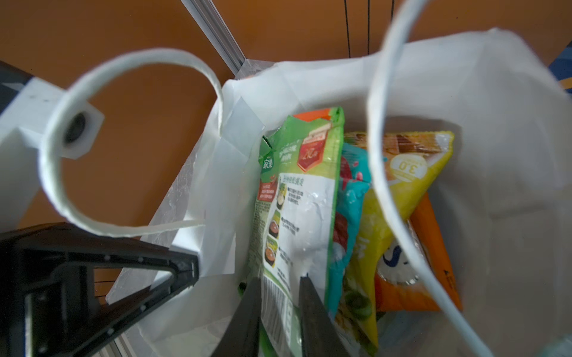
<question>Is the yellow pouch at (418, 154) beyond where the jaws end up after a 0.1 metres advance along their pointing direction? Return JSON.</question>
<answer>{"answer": false}</answer>
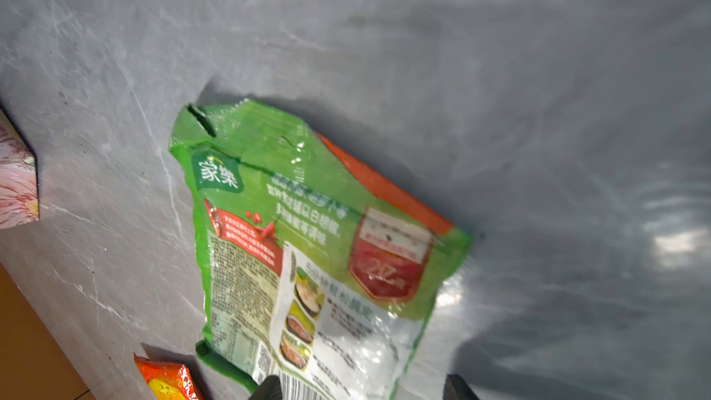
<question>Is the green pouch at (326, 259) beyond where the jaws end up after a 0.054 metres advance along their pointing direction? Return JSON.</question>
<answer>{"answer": false}</answer>
